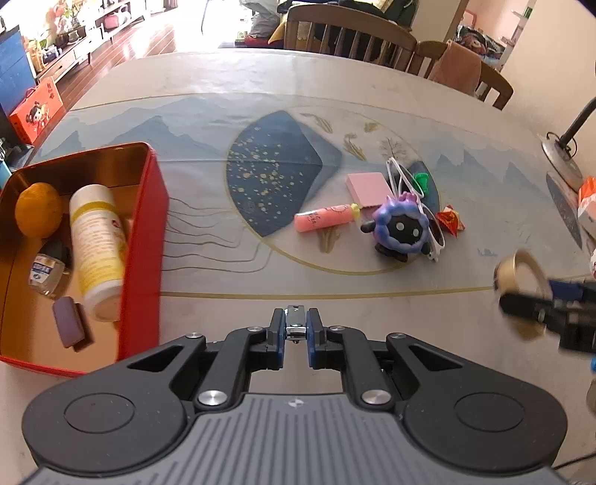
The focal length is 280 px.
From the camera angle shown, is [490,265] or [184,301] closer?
[184,301]

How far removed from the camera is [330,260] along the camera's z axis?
0.782ft

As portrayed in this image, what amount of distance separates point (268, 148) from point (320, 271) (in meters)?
0.153

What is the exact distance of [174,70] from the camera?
0.374 meters

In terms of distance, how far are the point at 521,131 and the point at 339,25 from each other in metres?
0.671

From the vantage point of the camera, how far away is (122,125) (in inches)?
11.59

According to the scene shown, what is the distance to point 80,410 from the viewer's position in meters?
0.044

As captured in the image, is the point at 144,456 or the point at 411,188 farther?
the point at 411,188

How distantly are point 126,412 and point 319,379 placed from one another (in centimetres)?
16.2

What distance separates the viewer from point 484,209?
30.5 cm

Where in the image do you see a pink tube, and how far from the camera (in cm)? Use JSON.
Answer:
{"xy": [323, 221], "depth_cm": 24.1}

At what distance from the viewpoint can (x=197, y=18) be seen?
99.97 inches

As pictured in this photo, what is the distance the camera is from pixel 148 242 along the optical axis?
0.182 m

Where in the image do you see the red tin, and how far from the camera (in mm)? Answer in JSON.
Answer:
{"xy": [143, 239], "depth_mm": 174}

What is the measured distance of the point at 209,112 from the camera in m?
0.319

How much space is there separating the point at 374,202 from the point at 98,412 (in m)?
0.265

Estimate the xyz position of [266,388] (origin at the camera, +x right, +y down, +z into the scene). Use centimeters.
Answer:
(-2.0, 9.9, 18.1)

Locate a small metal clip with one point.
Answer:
[295,316]

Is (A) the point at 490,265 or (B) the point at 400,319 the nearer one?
(B) the point at 400,319

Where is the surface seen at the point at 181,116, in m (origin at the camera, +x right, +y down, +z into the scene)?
(-0.145, -0.170, 0.310)
